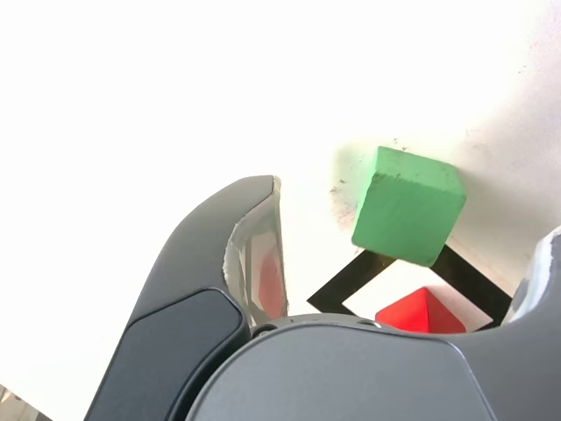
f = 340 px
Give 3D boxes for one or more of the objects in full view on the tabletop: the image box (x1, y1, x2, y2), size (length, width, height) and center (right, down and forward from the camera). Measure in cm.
green cube: [352, 146, 466, 267]; [4.1, 4.1, 4.1]; [6.1, -0.5, 17.1] cm

